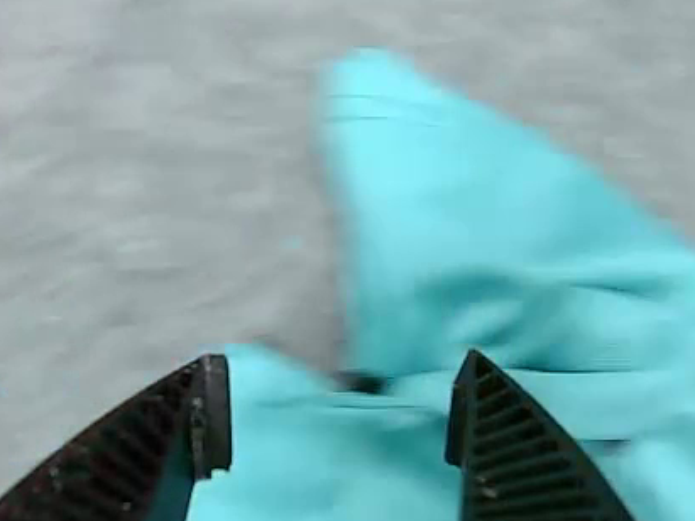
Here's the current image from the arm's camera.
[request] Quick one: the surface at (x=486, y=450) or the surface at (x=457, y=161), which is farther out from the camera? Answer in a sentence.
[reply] For the surface at (x=457, y=161) versus the surface at (x=486, y=450), the deeper object is the surface at (x=457, y=161).
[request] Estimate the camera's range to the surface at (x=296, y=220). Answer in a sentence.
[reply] The surface at (x=296, y=220) appears at a camera distance of 0.242 metres.
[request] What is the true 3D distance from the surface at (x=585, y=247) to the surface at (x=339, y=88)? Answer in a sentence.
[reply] The 3D distance between the surface at (x=585, y=247) and the surface at (x=339, y=88) comes to 0.097 metres.
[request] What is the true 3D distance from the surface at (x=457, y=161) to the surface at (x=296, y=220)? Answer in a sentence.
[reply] The vector from the surface at (x=457, y=161) to the surface at (x=296, y=220) has a length of 0.060 metres.
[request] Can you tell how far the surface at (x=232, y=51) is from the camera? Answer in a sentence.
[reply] From where the picture was taken, the surface at (x=232, y=51) is about 0.244 metres away.
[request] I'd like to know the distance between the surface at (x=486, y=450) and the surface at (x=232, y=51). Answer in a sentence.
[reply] The distance separating the surface at (x=486, y=450) and the surface at (x=232, y=51) is roughly 0.174 metres.
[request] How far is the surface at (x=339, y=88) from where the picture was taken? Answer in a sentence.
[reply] The surface at (x=339, y=88) lies at roughly 0.253 metres from the camera.
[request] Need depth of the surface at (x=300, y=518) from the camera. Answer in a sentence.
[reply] The z-distance from the camera to the surface at (x=300, y=518) is 0.230 metres.
